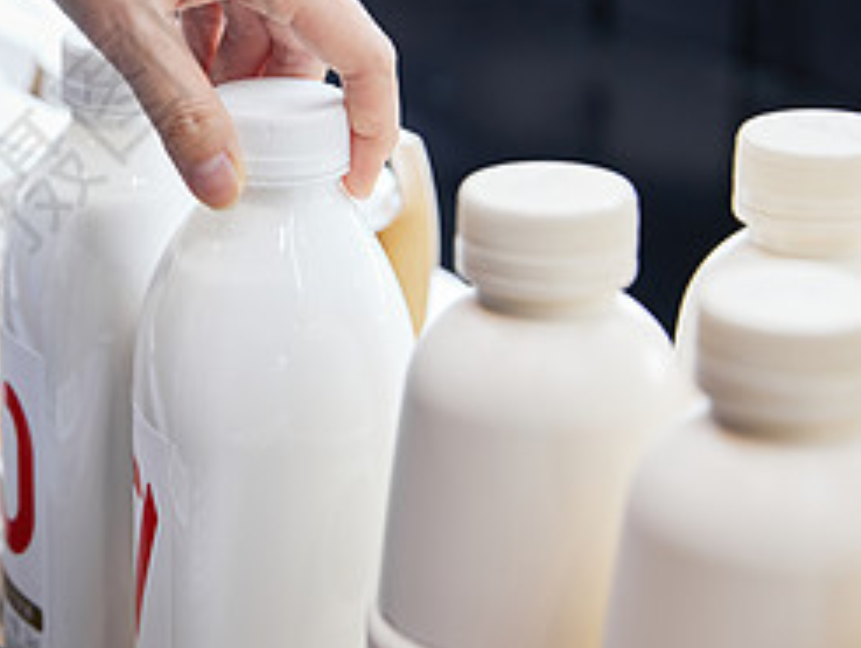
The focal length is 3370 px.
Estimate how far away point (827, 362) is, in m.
0.732
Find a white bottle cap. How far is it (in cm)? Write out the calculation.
Location: (547, 229)
Opposite edges: (456, 229), (635, 232)
Size in pixels = √((635 − 456)² + (232 − 229)²) = 179 px
True size ≈ 4.2 cm
Distance = focal length × true size ÷ size in pixels = 3370 × 4.2 ÷ 179 = 79.1 cm
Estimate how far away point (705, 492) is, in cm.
73.8
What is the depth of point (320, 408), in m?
0.873
